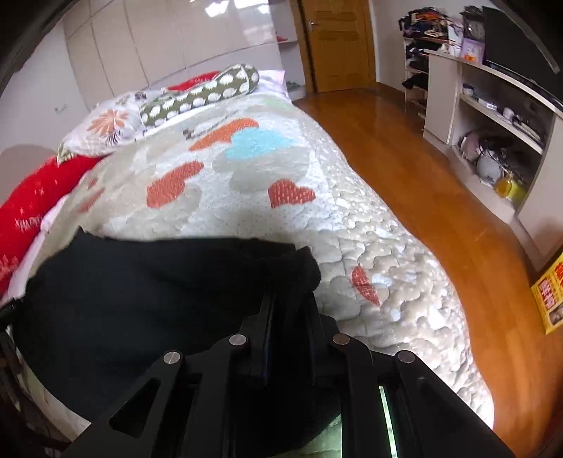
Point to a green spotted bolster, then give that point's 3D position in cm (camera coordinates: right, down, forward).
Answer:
[201, 95], at (-26.4, -45.3, 51.3)

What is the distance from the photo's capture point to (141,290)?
5.13 inches

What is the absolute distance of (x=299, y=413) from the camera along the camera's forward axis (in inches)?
3.18

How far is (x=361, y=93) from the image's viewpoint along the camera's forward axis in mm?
2048

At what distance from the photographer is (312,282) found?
4.69 inches

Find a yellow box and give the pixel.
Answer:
(549,292)

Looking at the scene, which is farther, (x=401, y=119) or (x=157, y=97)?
(x=401, y=119)

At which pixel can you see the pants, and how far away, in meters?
(158, 299), 0.125 meters

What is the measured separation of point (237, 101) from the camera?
0.467m

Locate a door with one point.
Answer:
(337, 42)

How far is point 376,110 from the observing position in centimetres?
162.5

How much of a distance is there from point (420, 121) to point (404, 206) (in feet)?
4.014

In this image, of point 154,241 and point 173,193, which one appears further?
point 173,193

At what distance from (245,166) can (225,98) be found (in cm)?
47.9

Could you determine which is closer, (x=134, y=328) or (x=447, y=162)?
(x=134, y=328)

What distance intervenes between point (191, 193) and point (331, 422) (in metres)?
0.240

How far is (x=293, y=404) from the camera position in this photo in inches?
3.28

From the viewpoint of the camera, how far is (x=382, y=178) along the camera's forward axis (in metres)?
1.012

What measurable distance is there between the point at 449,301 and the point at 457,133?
4.505ft

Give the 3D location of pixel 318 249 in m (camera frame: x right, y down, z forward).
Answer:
(0.023, 0.005, 0.155)

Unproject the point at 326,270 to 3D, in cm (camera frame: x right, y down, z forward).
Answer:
(2.6, 1.8, 14.2)
